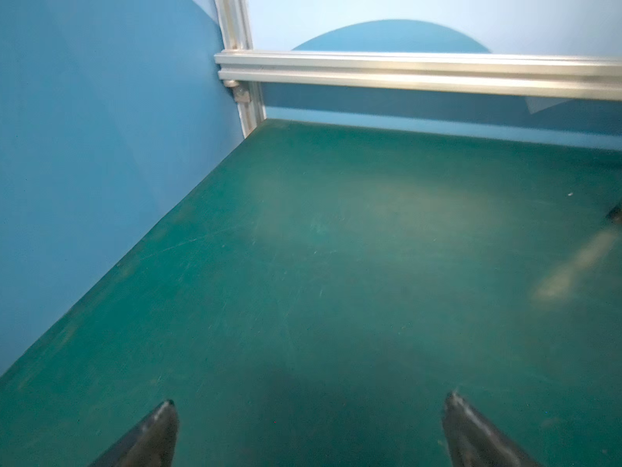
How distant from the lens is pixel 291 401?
0.16 metres

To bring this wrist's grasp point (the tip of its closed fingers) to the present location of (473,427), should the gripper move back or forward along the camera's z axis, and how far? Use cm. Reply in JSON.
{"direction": "back", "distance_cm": 1.9}

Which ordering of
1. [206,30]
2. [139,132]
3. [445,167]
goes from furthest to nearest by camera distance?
[206,30] > [445,167] > [139,132]

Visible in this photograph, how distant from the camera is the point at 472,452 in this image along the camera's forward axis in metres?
0.07

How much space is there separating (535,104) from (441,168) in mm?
136

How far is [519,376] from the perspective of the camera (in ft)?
0.54

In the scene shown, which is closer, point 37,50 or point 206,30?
point 37,50

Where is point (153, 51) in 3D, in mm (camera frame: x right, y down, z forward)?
(-181, -193, 316)

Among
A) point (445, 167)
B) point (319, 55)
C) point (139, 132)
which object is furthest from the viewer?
point (319, 55)

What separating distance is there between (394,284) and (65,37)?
1.126ft

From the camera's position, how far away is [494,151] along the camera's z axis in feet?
1.16

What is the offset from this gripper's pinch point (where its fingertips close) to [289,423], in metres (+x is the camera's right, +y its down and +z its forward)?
(-0.012, 0.049, 0.062)

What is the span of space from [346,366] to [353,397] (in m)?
0.02

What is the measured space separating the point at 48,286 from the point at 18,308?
2.4 centimetres

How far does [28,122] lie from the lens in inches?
8.49

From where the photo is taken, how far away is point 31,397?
6.62 inches

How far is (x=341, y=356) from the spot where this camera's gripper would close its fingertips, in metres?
0.09

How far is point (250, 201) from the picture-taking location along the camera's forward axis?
30.9 centimetres

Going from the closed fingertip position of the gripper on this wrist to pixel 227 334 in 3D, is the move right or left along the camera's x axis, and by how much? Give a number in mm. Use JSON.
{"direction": "left", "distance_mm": 62}

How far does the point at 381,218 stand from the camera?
27.5 cm

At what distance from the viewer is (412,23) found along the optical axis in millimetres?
350

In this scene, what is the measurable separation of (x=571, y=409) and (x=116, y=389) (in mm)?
291

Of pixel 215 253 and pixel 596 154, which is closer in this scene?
pixel 215 253

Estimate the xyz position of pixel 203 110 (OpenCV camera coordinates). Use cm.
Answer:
(-15.6, -16.2, 38.9)

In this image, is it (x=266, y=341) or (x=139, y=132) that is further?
(x=139, y=132)

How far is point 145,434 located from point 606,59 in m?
0.47

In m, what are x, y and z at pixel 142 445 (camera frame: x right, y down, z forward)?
(-0.046, 0.053, 0.065)
